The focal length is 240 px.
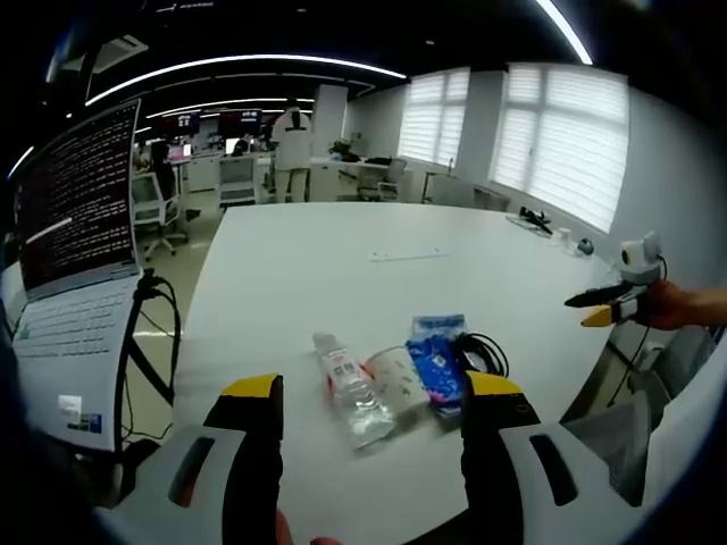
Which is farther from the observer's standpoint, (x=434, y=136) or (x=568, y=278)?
(x=434, y=136)

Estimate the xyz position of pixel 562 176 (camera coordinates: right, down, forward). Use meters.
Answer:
(2.033, -1.008, 1.813)

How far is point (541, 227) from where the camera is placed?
4.904ft

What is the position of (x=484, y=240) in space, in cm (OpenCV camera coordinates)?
(49.5, -13.7, 97.3)

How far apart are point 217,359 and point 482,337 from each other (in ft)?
1.57

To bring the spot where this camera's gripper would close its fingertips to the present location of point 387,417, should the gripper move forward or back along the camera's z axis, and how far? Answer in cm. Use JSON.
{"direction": "forward", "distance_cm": 14.6}

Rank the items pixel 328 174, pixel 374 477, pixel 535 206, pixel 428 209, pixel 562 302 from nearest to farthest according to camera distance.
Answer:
pixel 374 477 < pixel 562 302 < pixel 428 209 < pixel 535 206 < pixel 328 174

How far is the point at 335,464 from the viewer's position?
20.9 cm

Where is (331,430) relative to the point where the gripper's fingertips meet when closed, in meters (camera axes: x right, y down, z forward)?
(-0.048, 0.148, 0.124)

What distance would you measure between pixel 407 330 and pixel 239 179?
2481mm

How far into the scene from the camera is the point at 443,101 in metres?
3.21

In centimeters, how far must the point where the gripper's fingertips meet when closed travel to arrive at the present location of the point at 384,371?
17.0

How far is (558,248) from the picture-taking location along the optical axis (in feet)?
3.78

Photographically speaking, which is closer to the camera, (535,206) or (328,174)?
(535,206)

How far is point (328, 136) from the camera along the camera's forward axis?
5.40m

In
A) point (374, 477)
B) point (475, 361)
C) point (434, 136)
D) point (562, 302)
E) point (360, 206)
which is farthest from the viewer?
point (434, 136)

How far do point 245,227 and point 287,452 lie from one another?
0.74m

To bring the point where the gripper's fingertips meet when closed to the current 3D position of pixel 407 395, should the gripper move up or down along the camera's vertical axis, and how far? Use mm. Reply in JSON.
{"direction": "down", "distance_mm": 97}

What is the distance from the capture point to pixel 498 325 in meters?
0.47

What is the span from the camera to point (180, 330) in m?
0.23

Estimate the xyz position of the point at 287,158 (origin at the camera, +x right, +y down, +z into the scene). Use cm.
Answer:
(-96.1, -129.0, 242.2)

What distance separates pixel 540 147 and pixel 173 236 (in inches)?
169.40

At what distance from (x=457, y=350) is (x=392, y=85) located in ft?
19.36

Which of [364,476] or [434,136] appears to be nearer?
[364,476]

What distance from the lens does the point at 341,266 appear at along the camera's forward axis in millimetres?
603

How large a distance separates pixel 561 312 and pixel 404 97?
5.13 metres

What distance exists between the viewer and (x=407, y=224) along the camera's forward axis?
0.97 m
